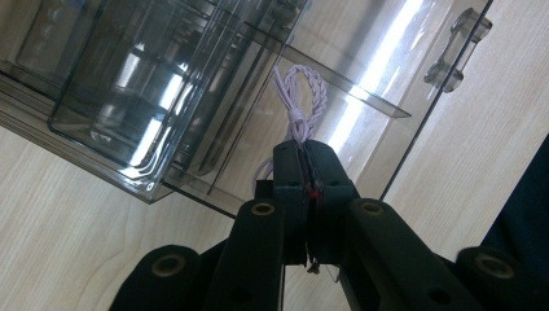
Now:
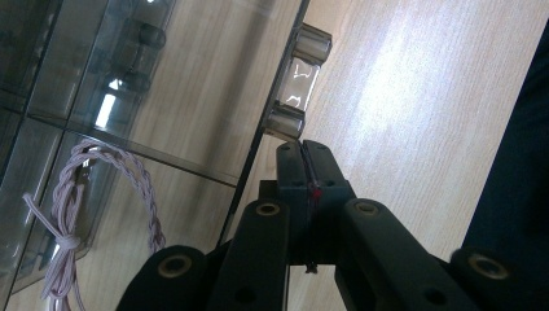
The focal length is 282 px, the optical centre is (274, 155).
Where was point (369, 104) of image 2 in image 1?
hidden
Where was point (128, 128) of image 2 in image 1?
[261, 74]
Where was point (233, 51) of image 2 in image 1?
[354, 23]
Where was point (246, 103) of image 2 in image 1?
[357, 67]
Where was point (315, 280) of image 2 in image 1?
hidden
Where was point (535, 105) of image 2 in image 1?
out of view
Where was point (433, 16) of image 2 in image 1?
[518, 18]
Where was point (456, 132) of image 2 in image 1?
[517, 116]
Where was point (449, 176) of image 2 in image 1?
[505, 151]
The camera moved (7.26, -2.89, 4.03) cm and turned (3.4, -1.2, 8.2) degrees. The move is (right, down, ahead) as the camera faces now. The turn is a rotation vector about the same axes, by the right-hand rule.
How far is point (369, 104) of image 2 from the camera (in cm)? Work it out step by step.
Same point in image 1: hidden, so can't triangulate
Estimated depth ≈ 16.7 cm
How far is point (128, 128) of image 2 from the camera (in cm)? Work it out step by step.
Same point in image 1: (261, 74)
Lens distortion: small
Corrected for the turn = (261, 74) rotated by (-3.4, 1.2, -8.2) degrees = (257, 94)
Disparity in x = 257 − 128 = 129 px
Pixels from centre = 257 − 274 = -17 px
Depth = (focal length × move right − pixels from centre × move ahead) / disparity = (282 × 7.26 − (-17) × 4.03) / 129 = (2047.32 − (-68.51)) / 129 = 2115.83 / 129 = 16.4 cm
